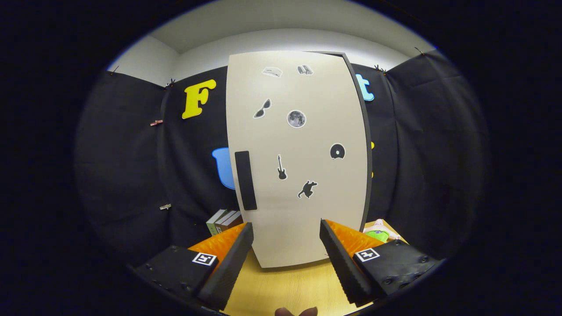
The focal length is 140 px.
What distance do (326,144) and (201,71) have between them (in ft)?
3.556

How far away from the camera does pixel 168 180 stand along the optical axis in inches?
27.38

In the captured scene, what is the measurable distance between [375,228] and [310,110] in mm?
651

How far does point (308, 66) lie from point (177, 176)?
3.092ft

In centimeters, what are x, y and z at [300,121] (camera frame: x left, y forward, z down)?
(-3.5, 30.0, -10.6)

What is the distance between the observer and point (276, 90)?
0.939ft

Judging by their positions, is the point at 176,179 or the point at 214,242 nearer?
the point at 214,242

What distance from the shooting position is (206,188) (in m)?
0.755

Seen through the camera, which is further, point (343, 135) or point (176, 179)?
point (176, 179)

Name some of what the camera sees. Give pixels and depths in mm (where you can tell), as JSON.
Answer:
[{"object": "wooden table", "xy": [285, 287]}, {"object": "tall beige cabinet", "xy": [298, 158], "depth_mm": 309}, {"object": "small toy", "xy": [380, 232], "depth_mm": 475}, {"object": "black vertical handle", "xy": [246, 180]}]

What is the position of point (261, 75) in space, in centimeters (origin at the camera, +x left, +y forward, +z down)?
(5.4, 27.7, -24.0)

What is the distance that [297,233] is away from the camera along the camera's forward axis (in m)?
0.336

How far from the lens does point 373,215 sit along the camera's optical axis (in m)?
0.883

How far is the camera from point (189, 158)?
74.0cm

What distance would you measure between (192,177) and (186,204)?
212 millimetres

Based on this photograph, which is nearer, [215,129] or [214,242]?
[214,242]

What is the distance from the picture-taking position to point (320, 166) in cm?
31.7

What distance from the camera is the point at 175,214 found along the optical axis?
2.228ft
